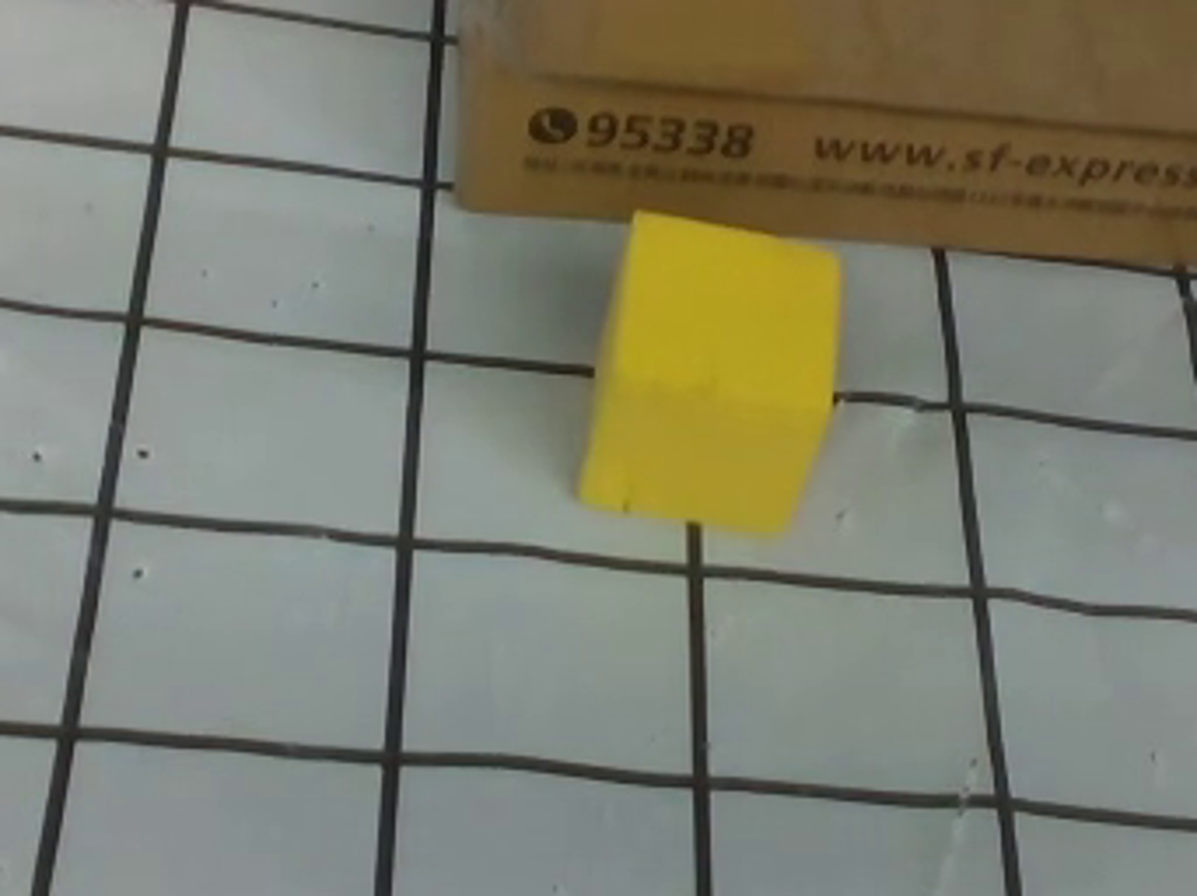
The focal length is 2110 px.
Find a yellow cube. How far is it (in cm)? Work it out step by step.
Location: (712, 372)
Edge pixels: (691, 521), (742, 232)
Size in pixels = √((742 − 691)² + (521 − 232)²) = 293 px
Actual size ≈ 4.9 cm
Depth = focal length × actual size / size in pixels = 2110 × 4.9 / 293 = 35.3 cm
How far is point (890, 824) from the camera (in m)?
0.33
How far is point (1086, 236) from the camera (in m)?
0.40
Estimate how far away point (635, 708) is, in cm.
33.8
